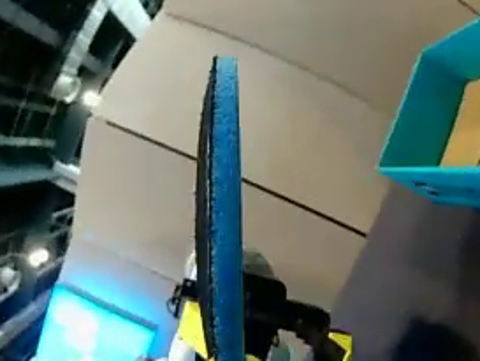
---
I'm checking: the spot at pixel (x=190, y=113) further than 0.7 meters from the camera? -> yes
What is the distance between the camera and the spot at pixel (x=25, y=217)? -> 6.24 meters
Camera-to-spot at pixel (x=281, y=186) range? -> 1.71 meters
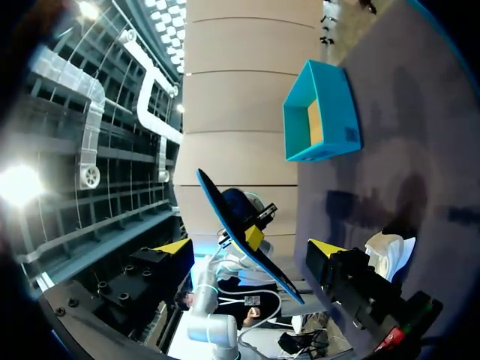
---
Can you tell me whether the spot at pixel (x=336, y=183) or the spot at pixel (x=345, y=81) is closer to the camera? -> the spot at pixel (x=345, y=81)
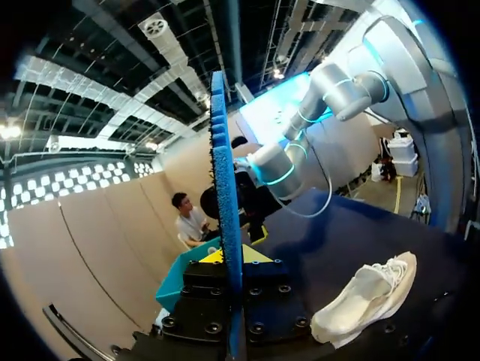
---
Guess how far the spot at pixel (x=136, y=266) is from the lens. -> 1.53 meters
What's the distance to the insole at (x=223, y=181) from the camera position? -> 0.07 meters
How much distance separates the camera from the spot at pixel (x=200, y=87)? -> 4.86 meters
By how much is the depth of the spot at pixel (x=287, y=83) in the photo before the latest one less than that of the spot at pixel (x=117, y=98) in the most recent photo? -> 1.24 meters
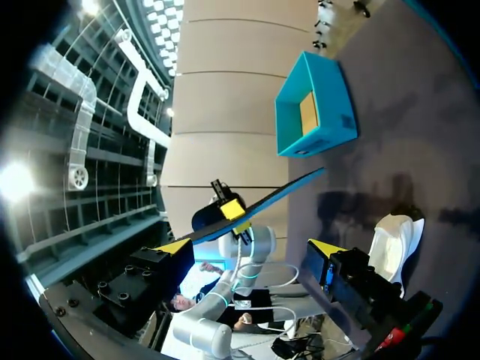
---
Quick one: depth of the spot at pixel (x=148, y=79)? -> 3.50 meters
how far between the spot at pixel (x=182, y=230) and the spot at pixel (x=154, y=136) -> 4.62 meters
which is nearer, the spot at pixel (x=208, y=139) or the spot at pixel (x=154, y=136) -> the spot at pixel (x=208, y=139)
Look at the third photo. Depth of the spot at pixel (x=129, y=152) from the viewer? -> 5.62 meters
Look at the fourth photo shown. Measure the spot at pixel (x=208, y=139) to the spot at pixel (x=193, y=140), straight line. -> 0.19 meters
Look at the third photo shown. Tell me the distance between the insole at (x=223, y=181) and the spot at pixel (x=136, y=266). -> 2.22 meters
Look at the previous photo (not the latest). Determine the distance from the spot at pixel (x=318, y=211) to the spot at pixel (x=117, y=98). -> 4.97 meters
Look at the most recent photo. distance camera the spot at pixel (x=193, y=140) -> 1.77 meters
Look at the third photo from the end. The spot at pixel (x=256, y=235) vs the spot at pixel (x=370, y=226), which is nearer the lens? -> the spot at pixel (x=256, y=235)
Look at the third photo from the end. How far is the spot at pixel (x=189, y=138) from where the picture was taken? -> 1.83 meters
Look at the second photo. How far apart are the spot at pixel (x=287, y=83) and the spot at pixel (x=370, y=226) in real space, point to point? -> 1.92 meters
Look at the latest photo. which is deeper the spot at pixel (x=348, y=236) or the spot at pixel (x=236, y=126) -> the spot at pixel (x=236, y=126)
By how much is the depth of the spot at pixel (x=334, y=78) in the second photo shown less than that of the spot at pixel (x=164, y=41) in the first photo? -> 1.45 meters
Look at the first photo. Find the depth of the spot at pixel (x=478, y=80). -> 0.66 meters
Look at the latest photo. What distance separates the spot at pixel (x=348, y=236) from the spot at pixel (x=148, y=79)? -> 5.99 meters
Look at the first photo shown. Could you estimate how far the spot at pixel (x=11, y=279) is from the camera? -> 5.84 meters
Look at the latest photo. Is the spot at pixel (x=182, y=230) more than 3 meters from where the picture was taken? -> no
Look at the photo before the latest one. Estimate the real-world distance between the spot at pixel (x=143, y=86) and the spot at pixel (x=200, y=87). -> 2.15 meters
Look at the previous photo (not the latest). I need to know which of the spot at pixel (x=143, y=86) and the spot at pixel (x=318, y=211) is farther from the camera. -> the spot at pixel (x=143, y=86)
